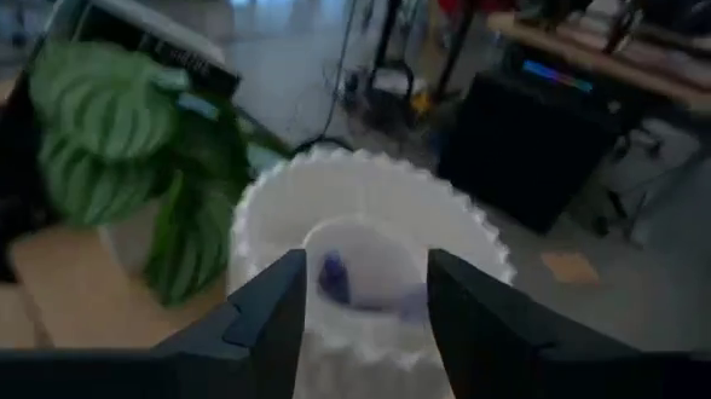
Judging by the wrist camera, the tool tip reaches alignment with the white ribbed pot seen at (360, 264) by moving down.
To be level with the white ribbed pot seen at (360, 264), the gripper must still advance 5.1 centimetres.
